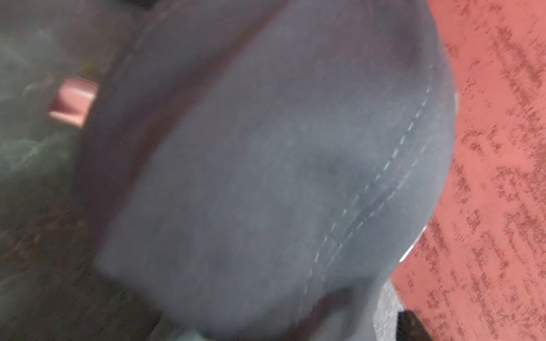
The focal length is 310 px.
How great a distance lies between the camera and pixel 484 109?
10.93 inches

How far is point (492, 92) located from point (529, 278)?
7.47 inches

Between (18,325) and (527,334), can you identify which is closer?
(18,325)

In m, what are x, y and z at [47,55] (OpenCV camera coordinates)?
(-0.104, -0.052, 0.166)

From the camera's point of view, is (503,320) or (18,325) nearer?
(18,325)

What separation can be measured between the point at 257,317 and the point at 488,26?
1.071 ft

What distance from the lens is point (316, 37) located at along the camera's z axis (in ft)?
0.22

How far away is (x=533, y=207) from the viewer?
27.1cm

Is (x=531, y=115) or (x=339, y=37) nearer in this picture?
(x=339, y=37)

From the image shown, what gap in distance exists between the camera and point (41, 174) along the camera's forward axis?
0.15 m

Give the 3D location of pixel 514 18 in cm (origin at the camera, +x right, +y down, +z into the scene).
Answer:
(22.5, -13.4, 24.6)

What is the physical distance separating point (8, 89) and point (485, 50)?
1.136ft

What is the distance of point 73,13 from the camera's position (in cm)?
18.1

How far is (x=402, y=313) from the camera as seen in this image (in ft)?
0.30

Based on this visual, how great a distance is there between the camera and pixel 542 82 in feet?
0.80

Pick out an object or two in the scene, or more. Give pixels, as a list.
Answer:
- baseball cap (274, 141)

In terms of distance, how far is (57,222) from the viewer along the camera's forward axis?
5.86 inches

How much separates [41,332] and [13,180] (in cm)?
5.6
